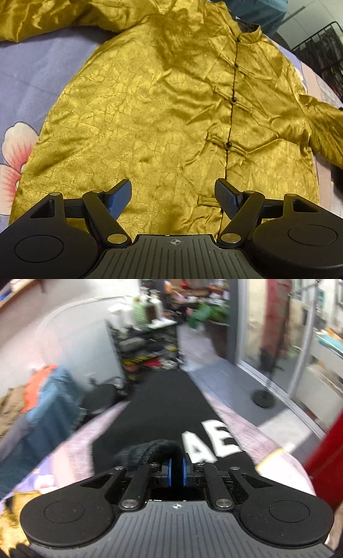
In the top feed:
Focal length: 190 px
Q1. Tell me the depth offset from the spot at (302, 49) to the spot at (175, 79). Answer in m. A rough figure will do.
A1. -0.81 m.

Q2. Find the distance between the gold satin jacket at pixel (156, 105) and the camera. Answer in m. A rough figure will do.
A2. 0.24 m.

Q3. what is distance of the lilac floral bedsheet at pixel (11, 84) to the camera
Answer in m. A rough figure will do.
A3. 0.19 m.

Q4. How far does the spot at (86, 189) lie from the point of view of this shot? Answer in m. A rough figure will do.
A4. 0.17 m.

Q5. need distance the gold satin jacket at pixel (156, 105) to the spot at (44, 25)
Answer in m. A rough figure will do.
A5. 0.21 m.

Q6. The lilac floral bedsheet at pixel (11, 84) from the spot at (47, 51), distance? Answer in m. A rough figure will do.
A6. 0.07 m.

